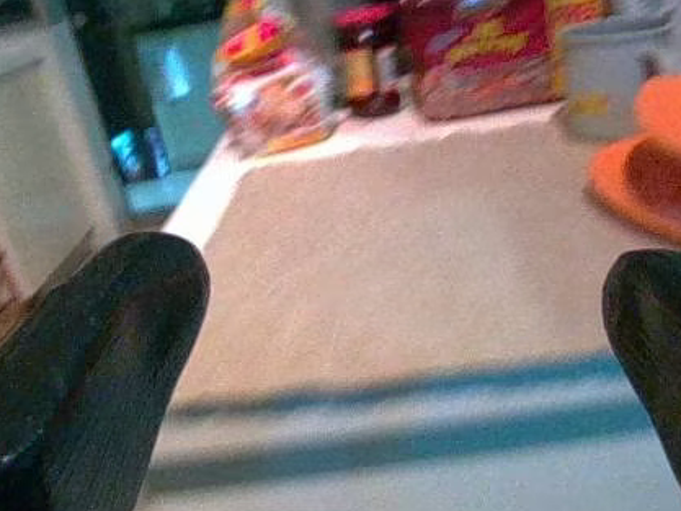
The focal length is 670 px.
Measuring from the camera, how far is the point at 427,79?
60.0cm

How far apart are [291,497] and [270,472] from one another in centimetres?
2.1

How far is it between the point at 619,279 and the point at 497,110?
1.733 feet

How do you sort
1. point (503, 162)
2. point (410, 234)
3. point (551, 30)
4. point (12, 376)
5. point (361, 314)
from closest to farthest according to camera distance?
point (12, 376) → point (361, 314) → point (410, 234) → point (503, 162) → point (551, 30)

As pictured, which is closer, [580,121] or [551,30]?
[580,121]

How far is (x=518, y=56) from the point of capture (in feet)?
1.893

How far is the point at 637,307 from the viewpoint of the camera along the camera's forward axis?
0.094 m

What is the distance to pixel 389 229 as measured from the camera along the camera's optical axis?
42.6 centimetres

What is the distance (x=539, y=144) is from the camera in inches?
19.96

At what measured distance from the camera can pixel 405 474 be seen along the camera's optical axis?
0.347 m

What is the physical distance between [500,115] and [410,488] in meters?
0.363

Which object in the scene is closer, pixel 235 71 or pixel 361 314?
pixel 361 314

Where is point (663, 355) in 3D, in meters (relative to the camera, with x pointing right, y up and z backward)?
(0.042, -0.013, -0.087)

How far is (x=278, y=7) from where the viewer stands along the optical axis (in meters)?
0.599

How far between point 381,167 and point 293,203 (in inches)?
3.21

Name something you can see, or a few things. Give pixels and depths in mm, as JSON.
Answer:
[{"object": "colourful packet", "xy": [267, 84], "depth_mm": 595}, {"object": "orange plate", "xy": [673, 216], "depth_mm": 347}, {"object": "dark-lidded jar", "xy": [366, 61], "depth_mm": 639}]

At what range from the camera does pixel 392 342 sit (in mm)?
317

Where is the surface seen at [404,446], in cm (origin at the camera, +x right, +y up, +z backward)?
(3.2, -9.5, -33.8)
